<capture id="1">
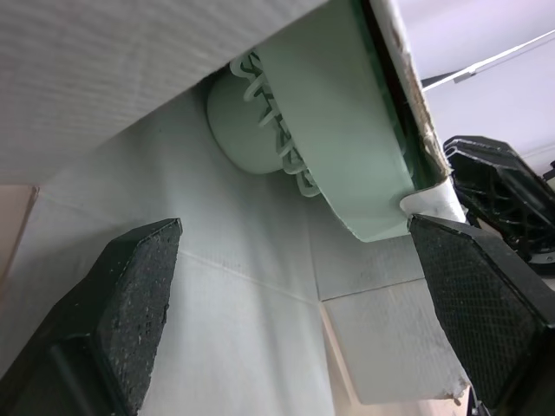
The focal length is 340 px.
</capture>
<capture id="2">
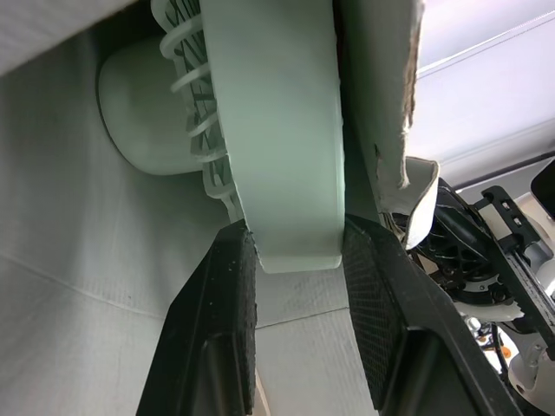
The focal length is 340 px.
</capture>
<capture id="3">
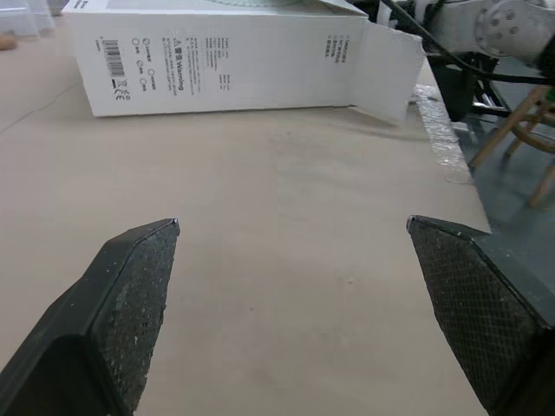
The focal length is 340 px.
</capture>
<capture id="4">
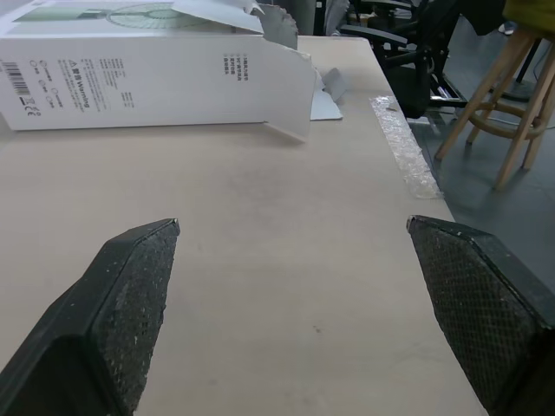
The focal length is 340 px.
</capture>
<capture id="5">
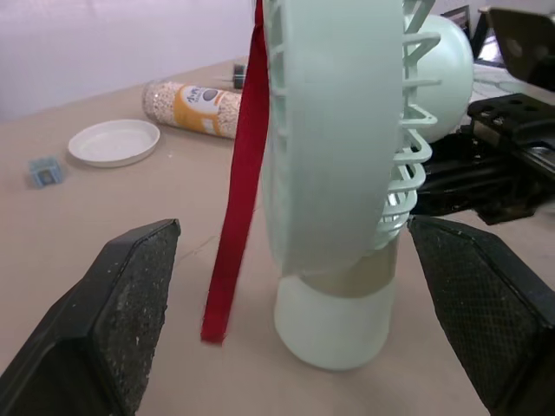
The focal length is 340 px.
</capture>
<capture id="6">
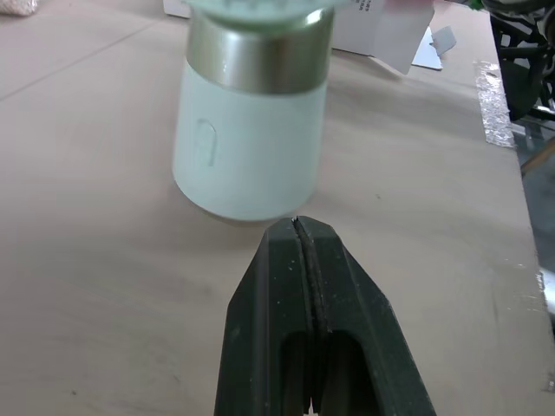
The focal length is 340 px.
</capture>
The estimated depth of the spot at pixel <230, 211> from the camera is 191mm.
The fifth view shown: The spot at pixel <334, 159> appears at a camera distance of 70mm.
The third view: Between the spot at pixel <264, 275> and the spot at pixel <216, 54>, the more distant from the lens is the spot at pixel <216, 54>.
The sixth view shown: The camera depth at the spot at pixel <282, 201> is 195mm.
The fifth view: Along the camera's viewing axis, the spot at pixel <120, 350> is 61mm out.
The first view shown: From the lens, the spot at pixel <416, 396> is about 189mm away.
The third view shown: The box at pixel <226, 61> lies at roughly 296mm from the camera.
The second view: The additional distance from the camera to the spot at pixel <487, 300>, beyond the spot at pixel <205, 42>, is 119mm.
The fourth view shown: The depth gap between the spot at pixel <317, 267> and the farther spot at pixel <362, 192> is 59mm.
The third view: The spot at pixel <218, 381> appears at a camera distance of 148mm.
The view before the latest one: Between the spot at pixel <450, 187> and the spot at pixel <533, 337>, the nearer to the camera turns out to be the spot at pixel <533, 337>.
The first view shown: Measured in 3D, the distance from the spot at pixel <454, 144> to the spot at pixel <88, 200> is 128mm.
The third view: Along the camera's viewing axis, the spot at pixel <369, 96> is 345mm out.
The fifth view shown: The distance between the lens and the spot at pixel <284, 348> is 224mm.
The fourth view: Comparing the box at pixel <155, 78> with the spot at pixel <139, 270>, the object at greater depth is the box at pixel <155, 78>.
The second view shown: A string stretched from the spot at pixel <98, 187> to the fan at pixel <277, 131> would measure 73mm.
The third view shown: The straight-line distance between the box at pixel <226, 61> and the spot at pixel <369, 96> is 147mm.
